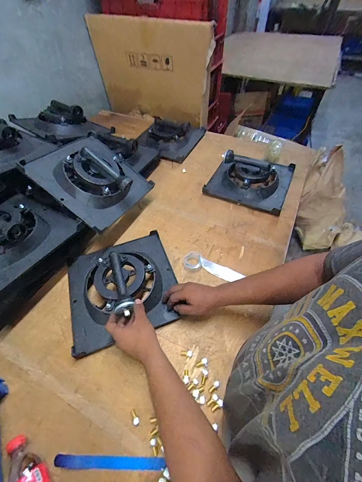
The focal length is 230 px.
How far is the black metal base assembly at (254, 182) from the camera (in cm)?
89.7
